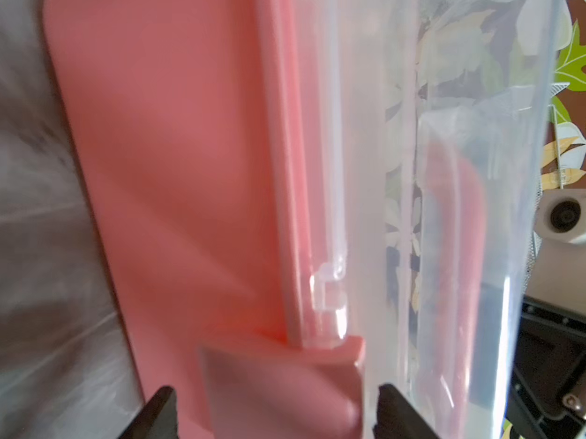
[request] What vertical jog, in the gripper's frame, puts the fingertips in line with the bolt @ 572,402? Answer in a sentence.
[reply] The TCP, moving up or down in gripper coordinates to center on the bolt @ 572,402, needs to go 4.6 centimeters down.
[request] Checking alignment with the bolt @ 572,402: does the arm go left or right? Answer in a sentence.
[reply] From the hand's current position, the bolt @ 572,402 is to the right.
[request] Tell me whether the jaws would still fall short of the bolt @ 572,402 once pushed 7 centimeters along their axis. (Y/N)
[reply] N
